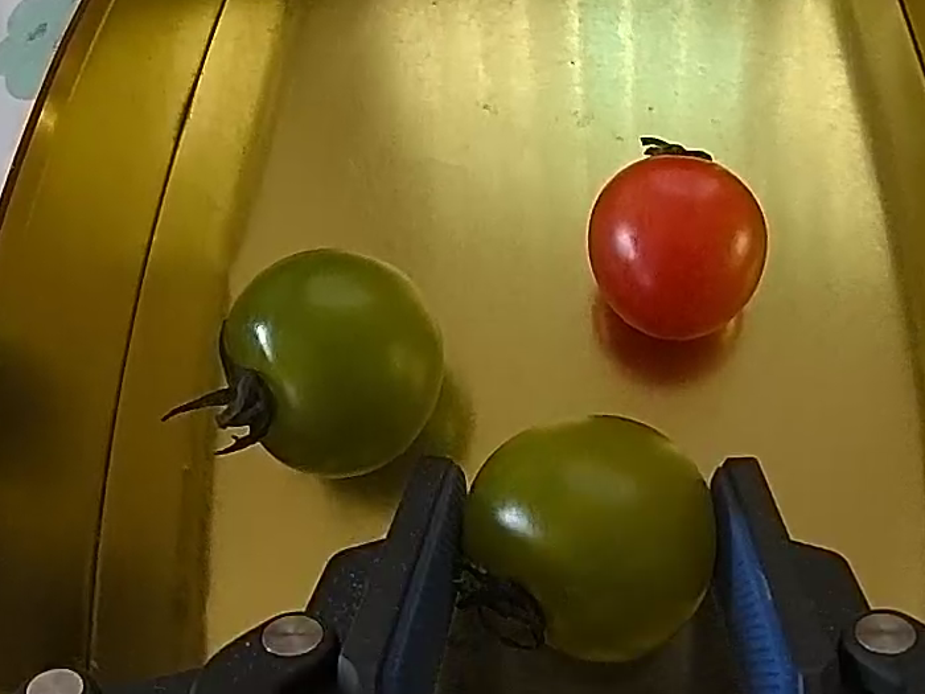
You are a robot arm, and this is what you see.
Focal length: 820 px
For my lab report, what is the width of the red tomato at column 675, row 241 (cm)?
3.1 cm
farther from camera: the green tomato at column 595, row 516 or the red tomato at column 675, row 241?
the red tomato
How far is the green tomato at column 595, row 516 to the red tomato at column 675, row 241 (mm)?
48 mm
